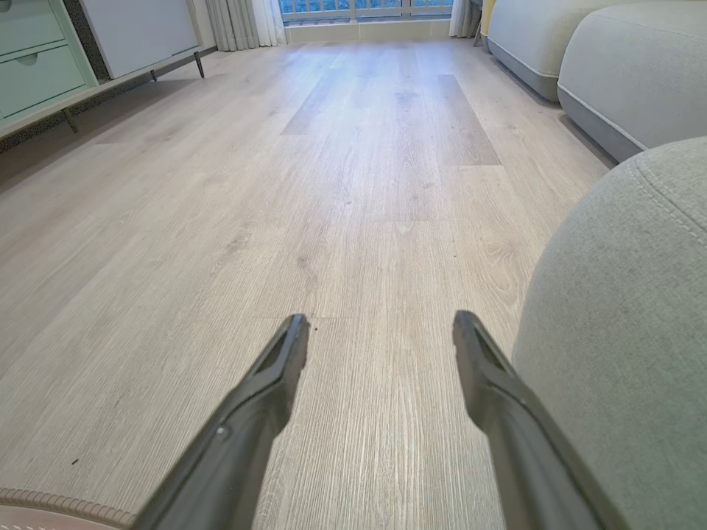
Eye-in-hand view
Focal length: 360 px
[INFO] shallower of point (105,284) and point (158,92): point (105,284)
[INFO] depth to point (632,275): 20.1 centimetres
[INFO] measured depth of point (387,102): 165.8 centimetres
